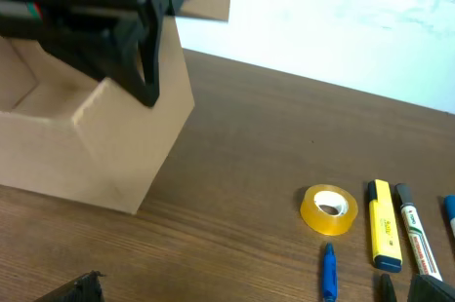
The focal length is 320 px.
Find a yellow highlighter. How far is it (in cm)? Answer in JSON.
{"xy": [386, 245], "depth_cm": 29.6}
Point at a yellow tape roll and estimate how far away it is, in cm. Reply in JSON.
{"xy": [327, 198], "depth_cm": 33.1}
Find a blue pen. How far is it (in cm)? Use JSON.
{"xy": [330, 277], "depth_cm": 26.4}
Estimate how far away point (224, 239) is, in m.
0.288
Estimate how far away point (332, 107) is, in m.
0.518
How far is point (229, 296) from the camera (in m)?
0.248
